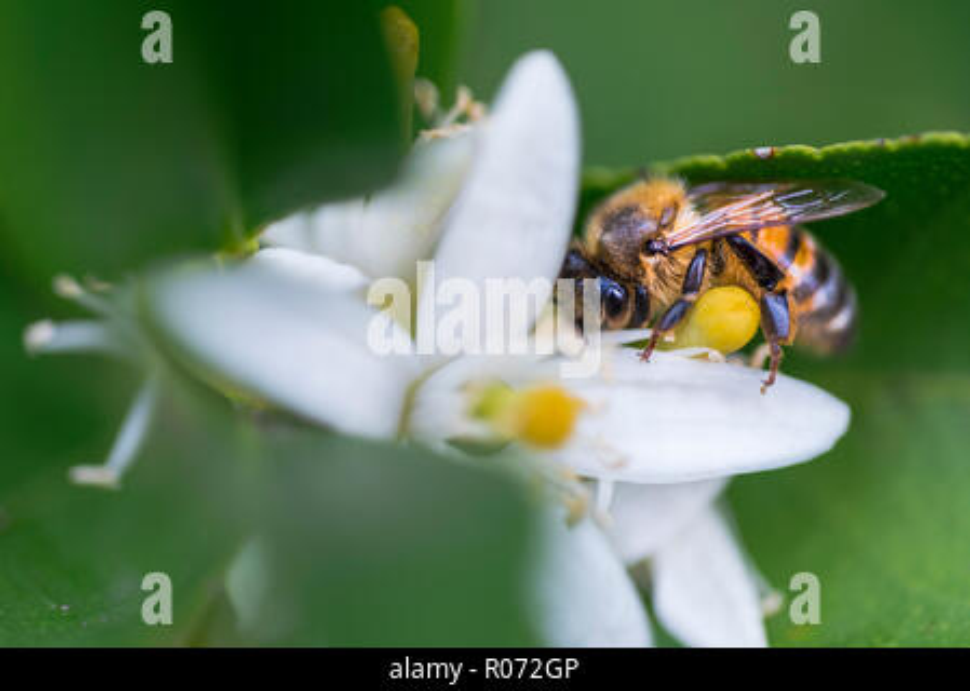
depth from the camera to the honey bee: 9.0 cm.
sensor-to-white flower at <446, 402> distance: 8.2 cm.
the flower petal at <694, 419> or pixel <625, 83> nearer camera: The flower petal at <694, 419>.
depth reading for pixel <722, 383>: 8.4 cm.
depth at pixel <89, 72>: 7.7 cm.
